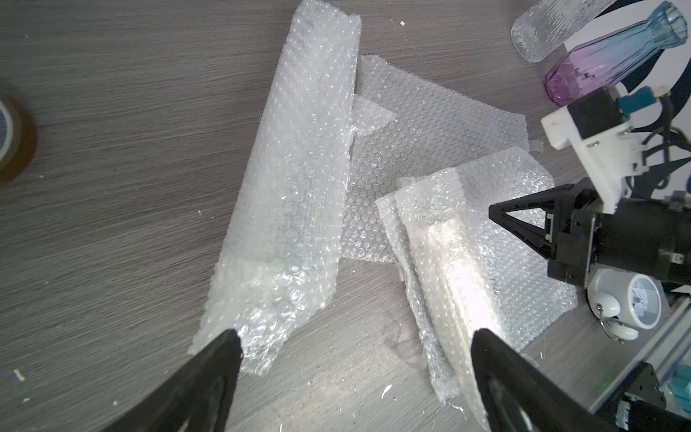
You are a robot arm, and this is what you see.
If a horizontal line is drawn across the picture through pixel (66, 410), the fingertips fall above it.
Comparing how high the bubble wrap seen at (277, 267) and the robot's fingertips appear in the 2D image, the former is higher.
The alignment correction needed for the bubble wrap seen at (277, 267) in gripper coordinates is 5.1 centimeters to the left and 2.0 centimeters down.
